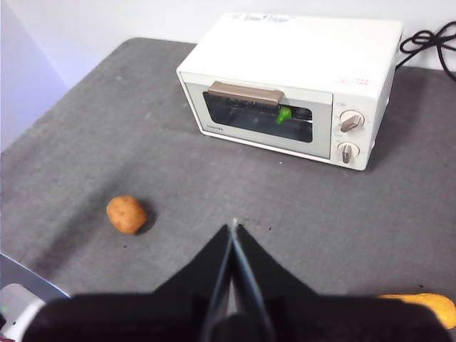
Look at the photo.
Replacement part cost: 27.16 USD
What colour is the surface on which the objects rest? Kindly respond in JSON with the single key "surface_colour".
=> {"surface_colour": "dark grey"}
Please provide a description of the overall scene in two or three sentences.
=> A white appliance with a glass-fronted door and two knobs stands towards the back of a dark surface, with a bright green item visible behind the glass. A rounded brown object lies to the left, and a yellow-orange object is partly visible at the lower right. Dark gripper parts extend into the view from the bottom edge.
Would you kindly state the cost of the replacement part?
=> The replacement part costs 27.16 USD.
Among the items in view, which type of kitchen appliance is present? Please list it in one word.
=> Oven
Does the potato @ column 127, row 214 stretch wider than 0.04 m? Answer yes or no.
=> Yes.
